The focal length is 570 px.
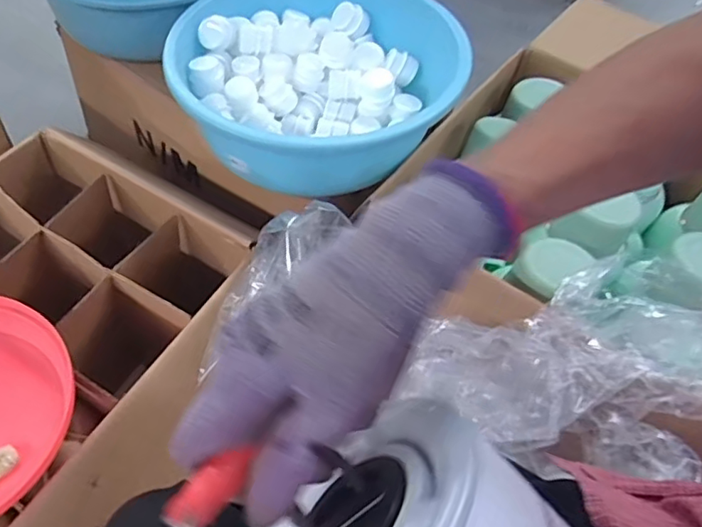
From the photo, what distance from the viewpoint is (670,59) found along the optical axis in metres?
0.25

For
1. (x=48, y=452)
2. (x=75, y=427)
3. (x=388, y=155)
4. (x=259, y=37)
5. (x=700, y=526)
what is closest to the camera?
(x=700, y=526)

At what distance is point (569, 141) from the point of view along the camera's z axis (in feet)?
0.80

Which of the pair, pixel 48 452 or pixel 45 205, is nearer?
pixel 48 452

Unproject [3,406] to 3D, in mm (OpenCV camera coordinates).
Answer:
(-339, 140, 511)

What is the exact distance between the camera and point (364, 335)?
0.685ft

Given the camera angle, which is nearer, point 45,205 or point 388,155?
point 388,155

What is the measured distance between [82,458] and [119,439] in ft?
0.12

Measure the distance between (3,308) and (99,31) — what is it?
459 mm

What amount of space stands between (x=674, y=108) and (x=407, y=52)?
58.9 cm

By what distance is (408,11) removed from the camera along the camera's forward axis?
0.78 metres

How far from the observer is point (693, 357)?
553 mm

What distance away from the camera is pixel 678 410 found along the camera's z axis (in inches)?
21.87

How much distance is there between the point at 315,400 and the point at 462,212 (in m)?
0.09

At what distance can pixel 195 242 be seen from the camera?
0.72m

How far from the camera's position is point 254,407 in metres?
0.21

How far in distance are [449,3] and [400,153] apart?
41.01 inches

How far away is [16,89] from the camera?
1236 mm

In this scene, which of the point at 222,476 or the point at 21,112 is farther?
the point at 21,112

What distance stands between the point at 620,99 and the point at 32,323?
20.90 inches

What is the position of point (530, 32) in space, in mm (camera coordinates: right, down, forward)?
(415, -554, 1450)

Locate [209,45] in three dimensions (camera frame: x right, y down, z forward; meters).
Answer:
(-0.189, -0.289, 0.730)

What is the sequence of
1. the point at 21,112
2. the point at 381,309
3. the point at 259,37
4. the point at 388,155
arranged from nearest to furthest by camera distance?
the point at 381,309, the point at 388,155, the point at 259,37, the point at 21,112
